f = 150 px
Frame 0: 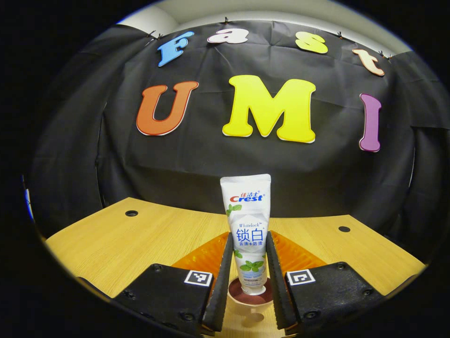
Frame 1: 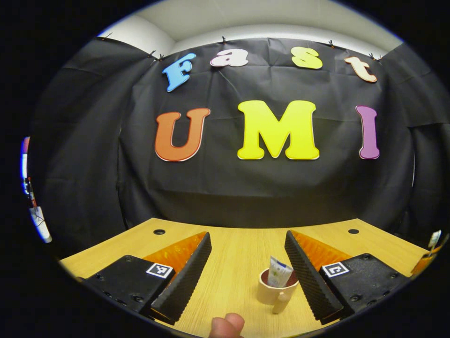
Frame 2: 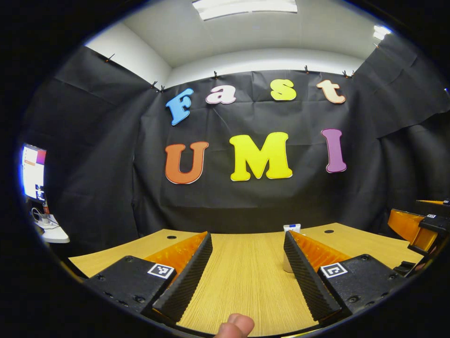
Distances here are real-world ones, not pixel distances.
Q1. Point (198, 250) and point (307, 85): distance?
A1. Around 77.2 cm.

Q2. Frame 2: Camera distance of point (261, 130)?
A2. Around 56.3 cm.

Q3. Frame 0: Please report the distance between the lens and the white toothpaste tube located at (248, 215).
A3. Around 11.8 cm.

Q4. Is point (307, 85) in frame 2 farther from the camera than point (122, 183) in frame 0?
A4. No.

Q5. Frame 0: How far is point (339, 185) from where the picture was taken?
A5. Around 47.0 cm.

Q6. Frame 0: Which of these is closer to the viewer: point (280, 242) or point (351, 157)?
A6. Point (280, 242).

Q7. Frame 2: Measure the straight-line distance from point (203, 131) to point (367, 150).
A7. Around 71.7 cm.

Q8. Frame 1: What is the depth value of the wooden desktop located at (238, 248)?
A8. Around 40.7 cm.

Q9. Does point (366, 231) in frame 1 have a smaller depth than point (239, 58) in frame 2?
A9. Yes.

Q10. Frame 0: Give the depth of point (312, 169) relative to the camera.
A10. Around 48.5 cm.

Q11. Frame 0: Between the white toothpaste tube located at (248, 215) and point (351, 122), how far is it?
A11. Around 61.9 cm.

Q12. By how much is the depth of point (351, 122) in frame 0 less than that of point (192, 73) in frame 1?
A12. 24.4 cm.

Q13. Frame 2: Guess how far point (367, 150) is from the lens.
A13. Around 39.7 cm.

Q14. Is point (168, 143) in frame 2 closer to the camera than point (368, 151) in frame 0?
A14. No.

